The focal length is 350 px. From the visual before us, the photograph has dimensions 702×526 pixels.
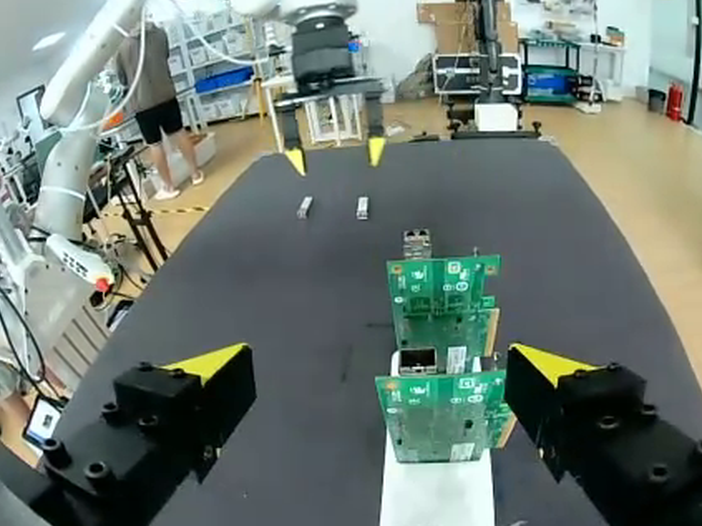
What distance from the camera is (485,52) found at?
166.8 centimetres

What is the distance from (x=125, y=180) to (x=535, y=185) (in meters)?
1.592

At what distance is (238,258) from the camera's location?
19.45 inches

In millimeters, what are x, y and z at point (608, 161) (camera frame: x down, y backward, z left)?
(-690, -1926, -1817)

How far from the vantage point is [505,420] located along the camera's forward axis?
15.4 cm

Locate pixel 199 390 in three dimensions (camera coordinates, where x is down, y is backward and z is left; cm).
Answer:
(3.1, -7.6, 3.7)

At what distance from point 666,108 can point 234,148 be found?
4.952m

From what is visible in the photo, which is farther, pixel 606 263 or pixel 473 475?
pixel 606 263

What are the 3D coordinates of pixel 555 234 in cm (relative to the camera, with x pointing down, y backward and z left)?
(-3.3, -40.3, -26.6)

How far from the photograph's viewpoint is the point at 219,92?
4.064 metres

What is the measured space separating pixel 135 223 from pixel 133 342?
1380 millimetres

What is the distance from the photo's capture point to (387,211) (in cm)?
51.7

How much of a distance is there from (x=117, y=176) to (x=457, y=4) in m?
3.237

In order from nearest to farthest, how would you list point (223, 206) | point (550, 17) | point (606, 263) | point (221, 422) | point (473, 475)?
point (221, 422) < point (473, 475) < point (606, 263) < point (223, 206) < point (550, 17)

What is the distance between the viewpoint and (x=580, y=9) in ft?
8.200

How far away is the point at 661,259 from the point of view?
1162 mm

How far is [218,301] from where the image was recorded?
426 millimetres

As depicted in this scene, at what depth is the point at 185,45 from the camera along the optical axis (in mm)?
3596

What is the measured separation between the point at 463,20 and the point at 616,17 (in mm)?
2044

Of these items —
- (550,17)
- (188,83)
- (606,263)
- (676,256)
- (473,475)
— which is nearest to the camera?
(473,475)

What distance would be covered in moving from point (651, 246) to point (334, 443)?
177.3cm

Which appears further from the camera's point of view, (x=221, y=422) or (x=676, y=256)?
(x=676, y=256)

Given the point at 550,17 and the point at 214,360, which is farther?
the point at 550,17
